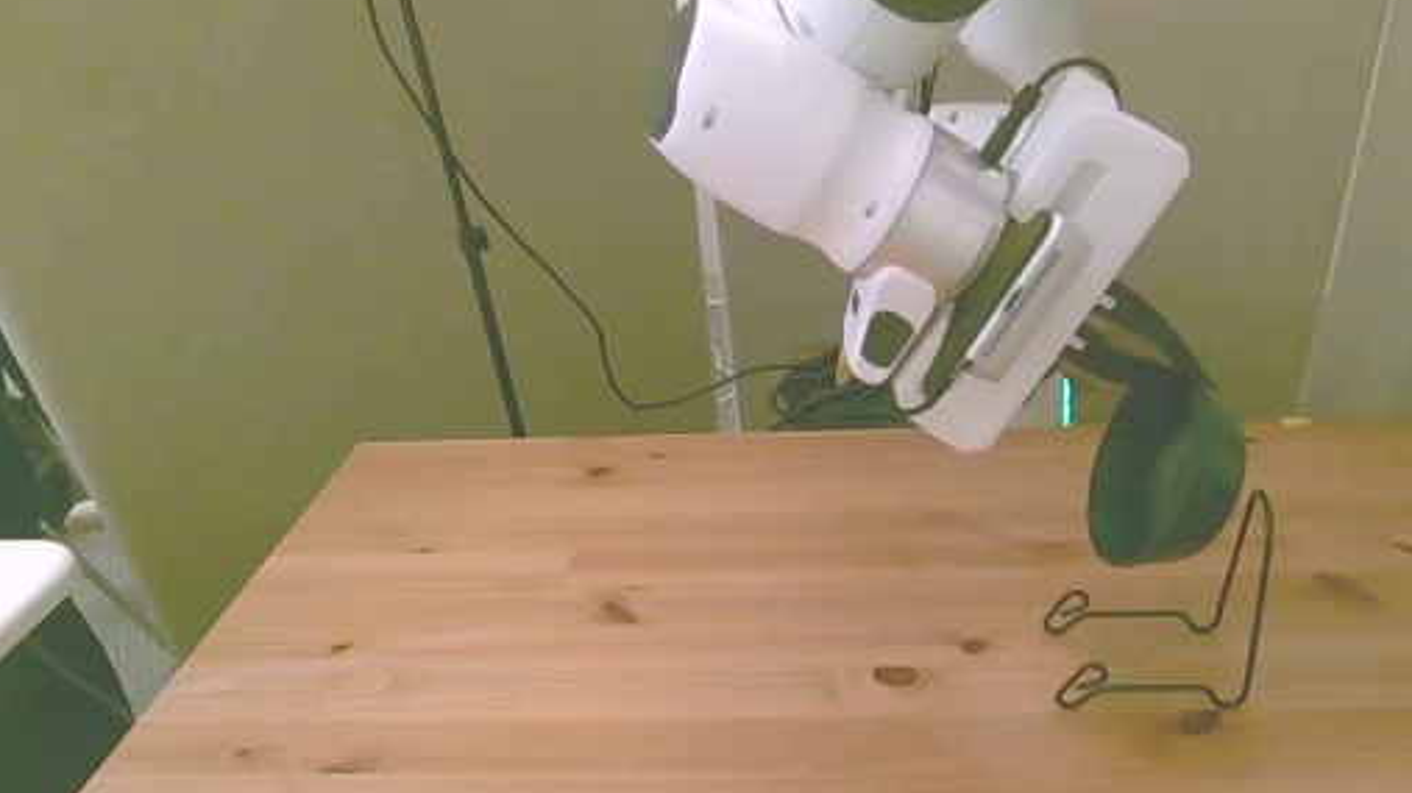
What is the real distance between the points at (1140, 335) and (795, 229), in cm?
20.2
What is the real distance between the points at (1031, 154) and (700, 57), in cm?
16.9
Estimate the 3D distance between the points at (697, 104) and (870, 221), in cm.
9.6
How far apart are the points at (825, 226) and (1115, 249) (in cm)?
15.4
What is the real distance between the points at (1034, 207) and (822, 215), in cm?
11.0
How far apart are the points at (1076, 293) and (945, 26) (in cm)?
15.0
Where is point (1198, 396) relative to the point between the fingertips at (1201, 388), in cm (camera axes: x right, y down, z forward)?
-0.5, 0.6, -1.0
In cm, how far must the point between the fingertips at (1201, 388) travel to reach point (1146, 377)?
4.2
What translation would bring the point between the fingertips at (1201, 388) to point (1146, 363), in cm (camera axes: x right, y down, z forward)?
-3.9, -1.1, -2.3
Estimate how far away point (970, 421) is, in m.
0.619
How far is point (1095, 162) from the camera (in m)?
0.550
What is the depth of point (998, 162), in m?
0.556
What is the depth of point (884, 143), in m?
0.523
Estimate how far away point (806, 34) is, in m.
0.545
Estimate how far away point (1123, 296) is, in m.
0.593
